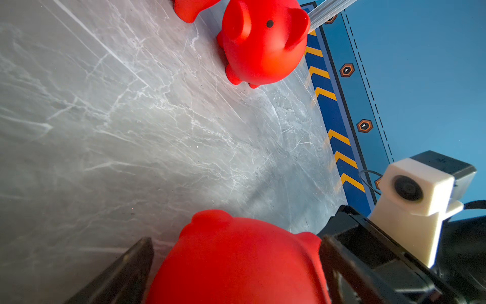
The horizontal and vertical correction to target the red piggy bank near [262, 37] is 1.0 in to the right and 4.1 in up.
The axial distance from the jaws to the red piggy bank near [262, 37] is 5.6 in.
